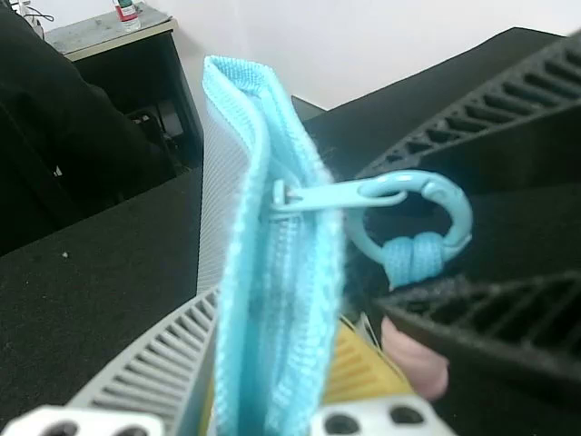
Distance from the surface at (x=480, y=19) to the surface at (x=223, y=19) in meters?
1.172
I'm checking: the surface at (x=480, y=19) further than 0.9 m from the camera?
No.
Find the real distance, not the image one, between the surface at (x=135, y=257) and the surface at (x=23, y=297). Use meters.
0.091
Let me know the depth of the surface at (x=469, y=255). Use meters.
0.279
